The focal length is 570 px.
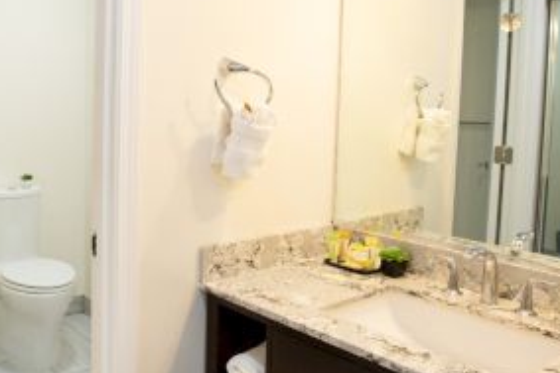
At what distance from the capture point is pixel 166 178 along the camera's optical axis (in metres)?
1.61

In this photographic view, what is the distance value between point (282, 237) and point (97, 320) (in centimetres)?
67

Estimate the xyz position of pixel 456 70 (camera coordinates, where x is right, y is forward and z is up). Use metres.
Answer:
(0.57, 1.88, 0.38)

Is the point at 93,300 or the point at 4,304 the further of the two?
the point at 4,304

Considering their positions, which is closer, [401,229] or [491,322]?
[491,322]

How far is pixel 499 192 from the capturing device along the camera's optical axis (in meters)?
1.83

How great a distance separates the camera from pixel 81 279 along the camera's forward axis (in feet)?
11.7

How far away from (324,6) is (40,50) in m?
2.04

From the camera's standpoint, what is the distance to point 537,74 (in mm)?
1725

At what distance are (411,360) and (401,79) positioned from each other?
102 cm

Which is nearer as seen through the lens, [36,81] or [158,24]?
[158,24]

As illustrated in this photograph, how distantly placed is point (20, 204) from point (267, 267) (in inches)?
70.4

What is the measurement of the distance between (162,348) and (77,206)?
2.07m

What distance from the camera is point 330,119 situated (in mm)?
2055

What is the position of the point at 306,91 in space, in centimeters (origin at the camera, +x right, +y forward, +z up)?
(9, 195, 33)

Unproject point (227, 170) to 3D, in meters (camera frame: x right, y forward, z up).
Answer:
(-0.16, 1.66, 0.05)

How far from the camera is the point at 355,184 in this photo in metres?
2.08

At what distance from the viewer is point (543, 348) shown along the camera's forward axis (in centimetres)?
146

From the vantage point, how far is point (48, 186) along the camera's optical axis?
11.1 feet

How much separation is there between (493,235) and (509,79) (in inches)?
18.9

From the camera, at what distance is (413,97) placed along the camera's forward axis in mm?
1952

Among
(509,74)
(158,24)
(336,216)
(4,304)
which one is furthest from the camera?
(4,304)

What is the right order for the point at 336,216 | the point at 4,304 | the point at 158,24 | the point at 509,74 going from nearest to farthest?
the point at 158,24, the point at 509,74, the point at 336,216, the point at 4,304
